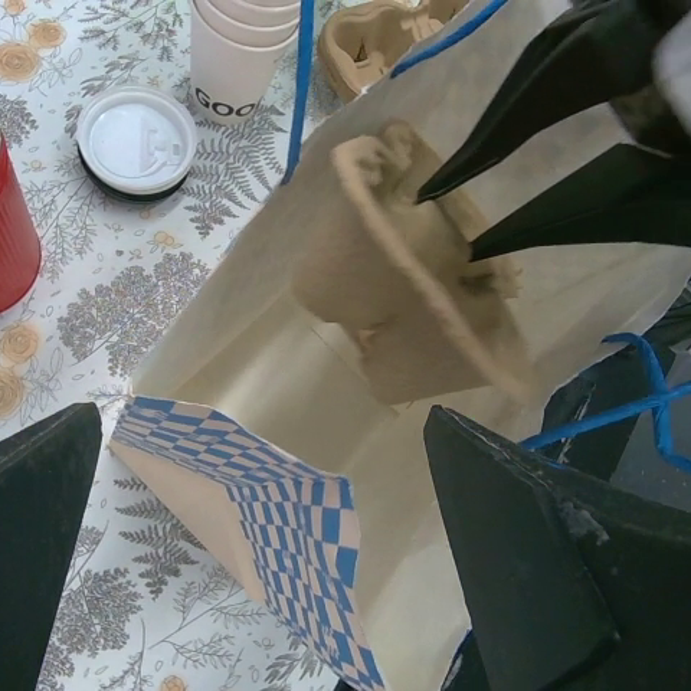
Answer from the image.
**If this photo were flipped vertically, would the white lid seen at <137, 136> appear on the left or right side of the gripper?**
left

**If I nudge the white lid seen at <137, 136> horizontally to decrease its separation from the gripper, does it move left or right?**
right

